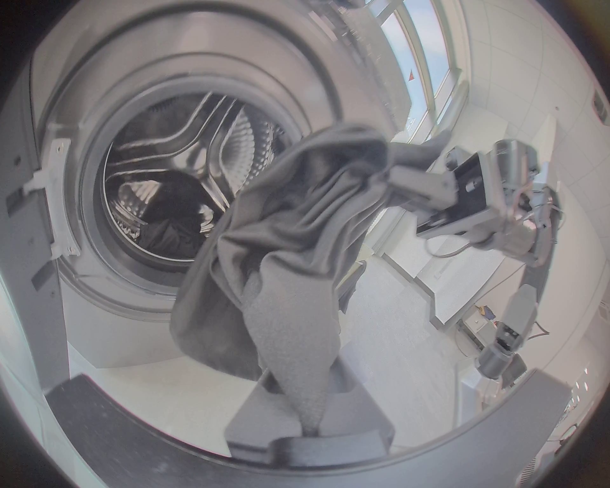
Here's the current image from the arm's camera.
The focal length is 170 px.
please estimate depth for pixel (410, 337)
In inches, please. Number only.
37.8
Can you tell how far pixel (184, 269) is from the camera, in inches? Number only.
10.8
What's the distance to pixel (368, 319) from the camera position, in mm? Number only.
919
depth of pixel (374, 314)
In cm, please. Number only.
99.7
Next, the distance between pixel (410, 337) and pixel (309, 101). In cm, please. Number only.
139.0
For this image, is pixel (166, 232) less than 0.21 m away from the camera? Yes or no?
No
